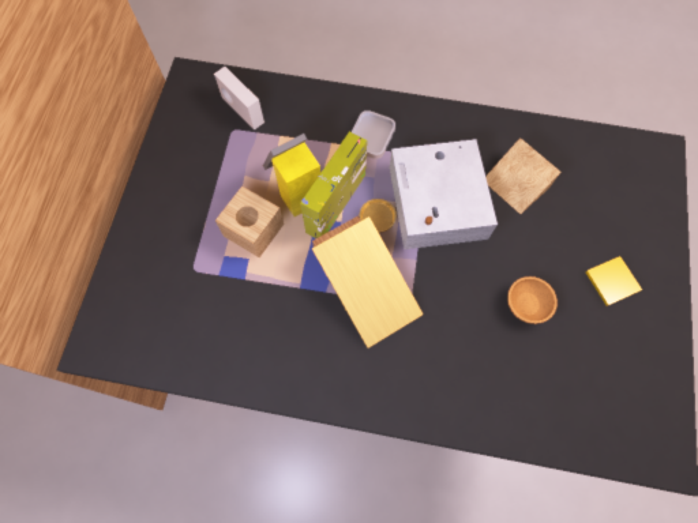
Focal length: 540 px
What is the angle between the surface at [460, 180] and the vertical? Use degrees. About 90 degrees
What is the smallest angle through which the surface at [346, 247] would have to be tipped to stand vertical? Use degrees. About 69 degrees
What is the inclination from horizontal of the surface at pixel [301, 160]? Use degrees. About 0 degrees
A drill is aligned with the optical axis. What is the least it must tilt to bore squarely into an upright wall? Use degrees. About 69 degrees
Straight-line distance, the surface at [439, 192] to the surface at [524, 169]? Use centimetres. About 20 cm
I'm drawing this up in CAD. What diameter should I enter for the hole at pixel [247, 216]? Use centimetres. About 4 cm
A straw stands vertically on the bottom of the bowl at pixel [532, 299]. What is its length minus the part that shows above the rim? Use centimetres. About 3 cm
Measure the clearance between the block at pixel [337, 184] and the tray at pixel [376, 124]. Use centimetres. About 4 cm
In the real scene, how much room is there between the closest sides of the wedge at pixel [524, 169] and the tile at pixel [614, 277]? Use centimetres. About 17 cm
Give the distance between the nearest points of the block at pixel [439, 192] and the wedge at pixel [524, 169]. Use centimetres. About 2 cm
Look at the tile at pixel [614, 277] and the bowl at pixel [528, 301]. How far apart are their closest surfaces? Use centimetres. About 10 cm
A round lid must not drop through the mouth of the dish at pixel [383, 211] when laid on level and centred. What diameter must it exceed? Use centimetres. About 7 cm
